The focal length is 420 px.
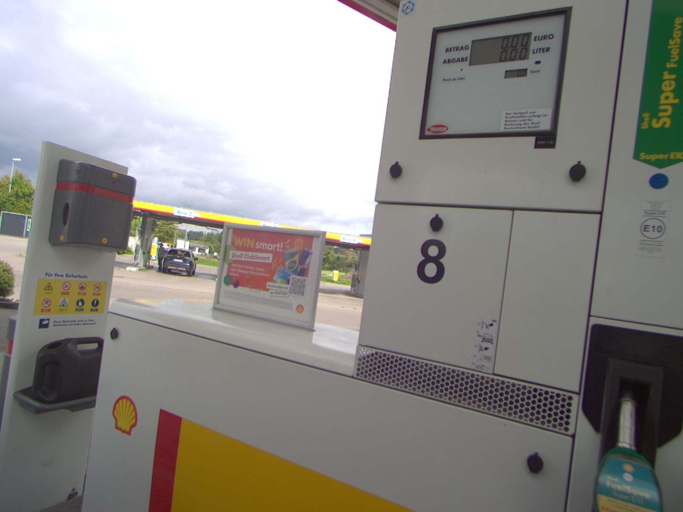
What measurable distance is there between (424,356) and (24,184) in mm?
55128

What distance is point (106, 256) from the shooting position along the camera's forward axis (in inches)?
84.8

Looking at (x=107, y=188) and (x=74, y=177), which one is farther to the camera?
(x=107, y=188)

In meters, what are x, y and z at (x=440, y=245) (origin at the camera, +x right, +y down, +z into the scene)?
(6.02, -0.61, 25.99)

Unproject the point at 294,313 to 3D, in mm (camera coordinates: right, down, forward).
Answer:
(-1700, 2013, 15086)

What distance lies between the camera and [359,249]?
101ft

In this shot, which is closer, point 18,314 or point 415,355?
point 18,314

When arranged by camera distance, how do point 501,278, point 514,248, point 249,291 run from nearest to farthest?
point 249,291 → point 514,248 → point 501,278

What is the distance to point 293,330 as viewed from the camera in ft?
37.2

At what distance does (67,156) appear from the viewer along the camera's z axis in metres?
1.97

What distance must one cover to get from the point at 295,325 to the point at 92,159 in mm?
10544

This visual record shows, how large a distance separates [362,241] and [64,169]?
79.7ft

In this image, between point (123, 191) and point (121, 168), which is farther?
point (121, 168)

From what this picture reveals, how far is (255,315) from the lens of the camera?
43.3 feet

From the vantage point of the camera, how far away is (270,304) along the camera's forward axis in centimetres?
1663

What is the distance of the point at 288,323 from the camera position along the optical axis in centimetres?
1247

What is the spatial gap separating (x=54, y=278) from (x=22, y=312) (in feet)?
28.0

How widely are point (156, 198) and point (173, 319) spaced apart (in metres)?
9.00

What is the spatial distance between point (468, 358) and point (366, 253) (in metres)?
19.3

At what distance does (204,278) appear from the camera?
2482 cm

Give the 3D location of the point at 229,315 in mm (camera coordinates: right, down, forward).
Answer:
(-3377, 1719, 12454)

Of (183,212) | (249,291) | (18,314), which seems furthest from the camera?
(183,212)

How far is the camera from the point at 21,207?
47146mm
